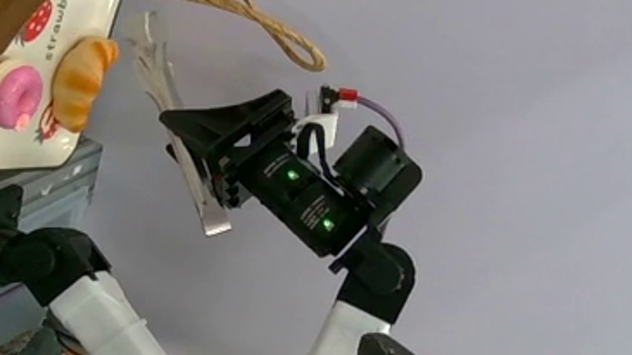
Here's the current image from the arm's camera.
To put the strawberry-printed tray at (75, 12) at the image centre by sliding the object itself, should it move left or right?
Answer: Right
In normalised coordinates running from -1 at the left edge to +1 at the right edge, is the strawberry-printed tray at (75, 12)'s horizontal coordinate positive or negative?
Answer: Negative
